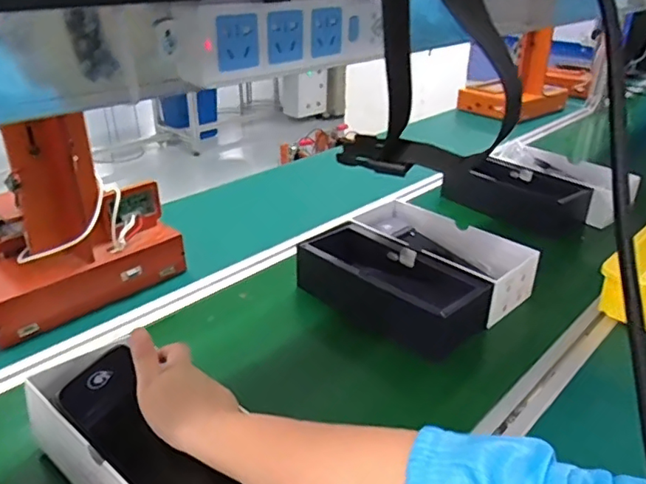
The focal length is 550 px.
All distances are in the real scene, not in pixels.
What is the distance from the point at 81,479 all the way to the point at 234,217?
2.882 ft

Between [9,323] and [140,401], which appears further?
[9,323]

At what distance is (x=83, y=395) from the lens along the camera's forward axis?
0.484 m

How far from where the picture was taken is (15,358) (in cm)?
66.1

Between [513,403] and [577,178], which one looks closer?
[513,403]

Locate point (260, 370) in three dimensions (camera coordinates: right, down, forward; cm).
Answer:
(-8.6, 17.5, 75.9)

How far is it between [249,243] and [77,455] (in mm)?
889

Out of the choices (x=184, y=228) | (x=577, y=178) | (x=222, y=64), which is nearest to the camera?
(x=222, y=64)

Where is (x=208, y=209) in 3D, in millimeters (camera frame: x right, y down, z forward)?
(-268, -77, 1301)

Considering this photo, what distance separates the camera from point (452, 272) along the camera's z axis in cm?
73.1

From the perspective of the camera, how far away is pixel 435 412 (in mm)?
759

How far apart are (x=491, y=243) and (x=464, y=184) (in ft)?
0.880

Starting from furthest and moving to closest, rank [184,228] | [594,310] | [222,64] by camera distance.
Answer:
1. [184,228]
2. [594,310]
3. [222,64]

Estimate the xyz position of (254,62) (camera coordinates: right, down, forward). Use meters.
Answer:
(-0.047, -0.122, 0.376)

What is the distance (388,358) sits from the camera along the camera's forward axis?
0.758 m

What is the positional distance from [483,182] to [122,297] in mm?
655

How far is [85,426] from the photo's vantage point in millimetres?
470

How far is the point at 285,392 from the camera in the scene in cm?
75.6

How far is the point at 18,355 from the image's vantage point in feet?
2.187

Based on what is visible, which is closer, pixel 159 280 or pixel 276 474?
pixel 276 474

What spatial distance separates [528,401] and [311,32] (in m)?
0.458

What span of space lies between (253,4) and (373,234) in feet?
1.632

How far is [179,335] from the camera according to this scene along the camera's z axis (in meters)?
0.751
